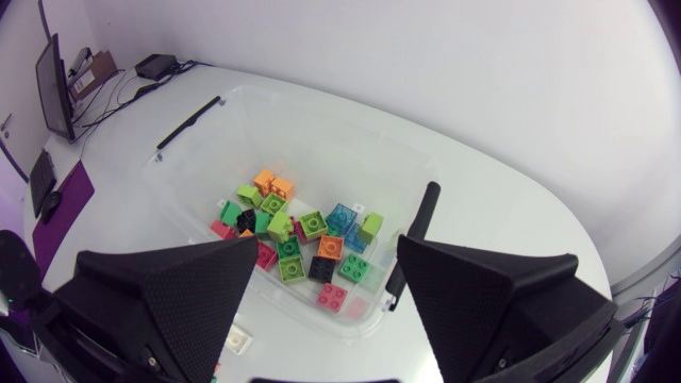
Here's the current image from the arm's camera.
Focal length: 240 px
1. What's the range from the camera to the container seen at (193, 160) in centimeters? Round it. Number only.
28
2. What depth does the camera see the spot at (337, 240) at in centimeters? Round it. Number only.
33
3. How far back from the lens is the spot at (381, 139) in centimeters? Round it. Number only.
24
